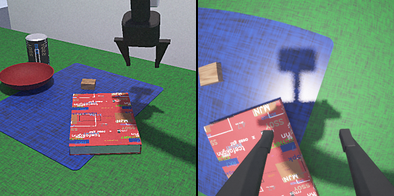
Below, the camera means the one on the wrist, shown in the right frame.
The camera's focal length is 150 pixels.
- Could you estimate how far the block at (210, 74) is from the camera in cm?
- About 23.6 cm.
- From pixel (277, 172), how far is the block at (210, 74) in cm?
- About 21.1 cm.
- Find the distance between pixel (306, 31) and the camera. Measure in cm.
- About 24.6 cm.
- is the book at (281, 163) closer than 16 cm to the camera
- No.
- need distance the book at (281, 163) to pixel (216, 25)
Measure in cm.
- About 28.9 cm.
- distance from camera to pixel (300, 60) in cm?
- About 25.1 cm.
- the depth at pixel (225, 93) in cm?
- About 25.8 cm.
